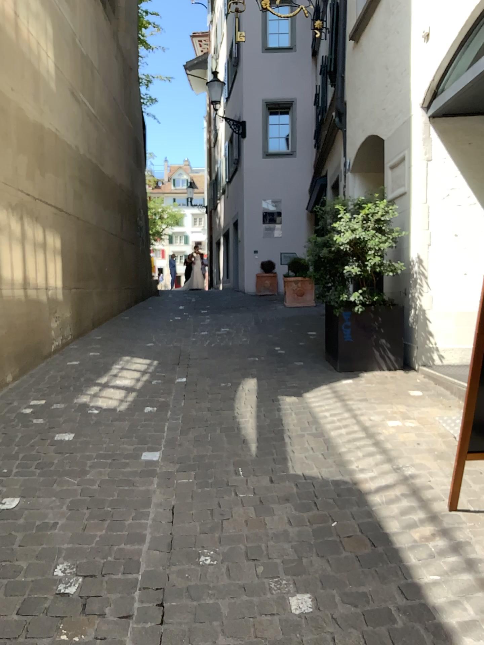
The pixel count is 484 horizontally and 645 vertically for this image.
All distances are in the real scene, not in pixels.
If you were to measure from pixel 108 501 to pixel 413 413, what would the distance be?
6.98ft

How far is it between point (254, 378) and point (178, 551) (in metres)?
2.72

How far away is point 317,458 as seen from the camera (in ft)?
10.2

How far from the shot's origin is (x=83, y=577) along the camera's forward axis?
212cm

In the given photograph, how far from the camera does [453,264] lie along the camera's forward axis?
4.88 meters

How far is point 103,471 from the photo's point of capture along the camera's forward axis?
300 cm

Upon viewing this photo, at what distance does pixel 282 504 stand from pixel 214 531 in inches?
15.2

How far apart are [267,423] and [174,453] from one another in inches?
29.2

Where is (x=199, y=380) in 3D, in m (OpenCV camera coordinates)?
(-0.40, 0.54, 4.92)

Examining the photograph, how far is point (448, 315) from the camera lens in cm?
489

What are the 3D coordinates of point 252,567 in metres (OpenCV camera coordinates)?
(0.04, 0.99, 2.18)

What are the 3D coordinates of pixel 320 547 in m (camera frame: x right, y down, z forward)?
(0.33, 0.96, 2.29)

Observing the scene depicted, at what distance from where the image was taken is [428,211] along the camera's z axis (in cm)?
499

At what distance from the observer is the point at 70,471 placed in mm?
2990

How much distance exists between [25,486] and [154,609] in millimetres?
1184

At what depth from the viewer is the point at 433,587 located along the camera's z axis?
2.00 meters

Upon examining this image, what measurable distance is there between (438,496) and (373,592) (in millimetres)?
821

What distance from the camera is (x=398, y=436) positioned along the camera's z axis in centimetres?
336
